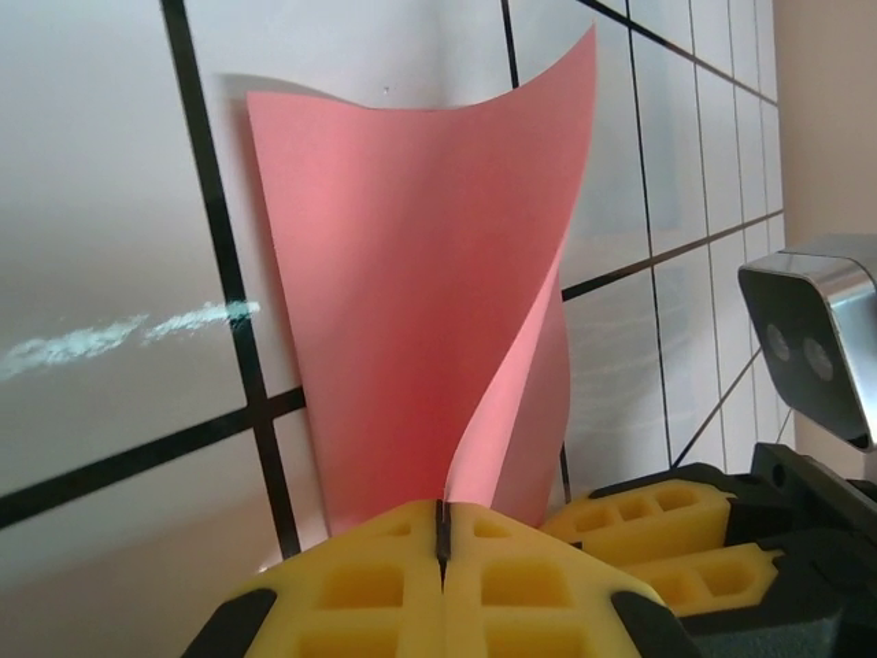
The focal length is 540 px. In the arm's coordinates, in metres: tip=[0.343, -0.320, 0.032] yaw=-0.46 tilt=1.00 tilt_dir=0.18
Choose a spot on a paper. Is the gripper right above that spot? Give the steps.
Paper: pixel (421, 220)
Spot straight below the gripper: (364, 510)
Gap right in the picture ≈ 0.011 m
Gap up in the picture ≈ 0.060 m
Picture right, in the arm's axes = (cos(yaw), sin(yaw)) = (cos(-0.46), sin(-0.46)) = (0.896, -0.444)
Picture up, in the arm's axes = (-sin(yaw), cos(yaw)) = (0.444, 0.896)
Move = gap right · picture right + gap up · picture up = 0.011 · (0.896, -0.444) + 0.060 · (0.444, 0.896) = (0.036, 0.049) m
Target = tip + move = (0.343, -0.320) + (0.036, 0.049) = (0.379, -0.271) m
Distance to move = √(0.036² + 0.049²) = 0.061 m
Lined up (within 0.02 m)? 0.061 ≥ 0.02, so no
